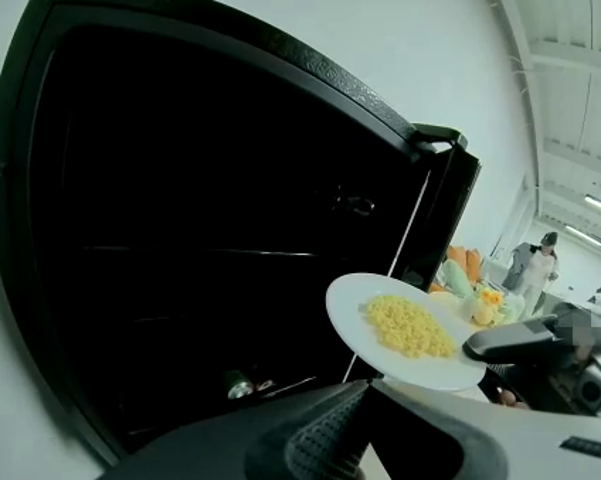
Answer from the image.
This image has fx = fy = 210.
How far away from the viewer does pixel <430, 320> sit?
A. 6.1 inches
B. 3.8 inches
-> A
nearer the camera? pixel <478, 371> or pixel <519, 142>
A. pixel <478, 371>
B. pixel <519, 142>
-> A
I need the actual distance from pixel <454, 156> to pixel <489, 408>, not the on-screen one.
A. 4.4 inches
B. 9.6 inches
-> B
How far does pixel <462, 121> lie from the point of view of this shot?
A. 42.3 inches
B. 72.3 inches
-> A
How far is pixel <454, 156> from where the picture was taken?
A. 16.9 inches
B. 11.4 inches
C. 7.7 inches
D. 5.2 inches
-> C
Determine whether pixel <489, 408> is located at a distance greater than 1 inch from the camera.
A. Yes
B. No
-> A
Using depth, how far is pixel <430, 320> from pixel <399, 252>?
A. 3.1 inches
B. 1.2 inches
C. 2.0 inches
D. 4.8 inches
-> D
